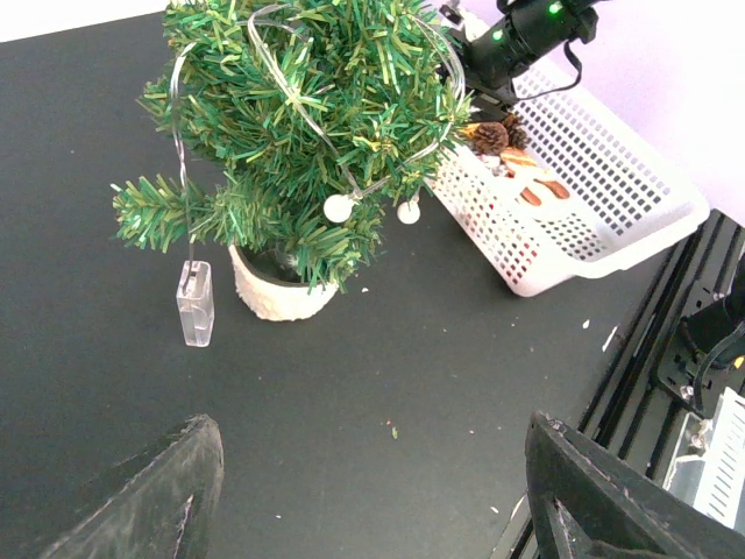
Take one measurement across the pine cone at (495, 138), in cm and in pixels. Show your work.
True size ≈ 4.5 cm
Opposite edges: (473, 138), (508, 138)
Apparent size = 508 - 473 = 35 px
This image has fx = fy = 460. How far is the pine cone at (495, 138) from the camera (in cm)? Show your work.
Distance = focal length * true size / apparent size = 460 * 4.5 / 35 = 59.1 cm
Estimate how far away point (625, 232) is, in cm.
56.2
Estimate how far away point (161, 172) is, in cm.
45.7
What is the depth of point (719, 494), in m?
0.425
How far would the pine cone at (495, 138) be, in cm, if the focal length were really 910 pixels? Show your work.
Distance = focal length * true size / apparent size = 910 * 4.5 / 35 = 117.0 cm
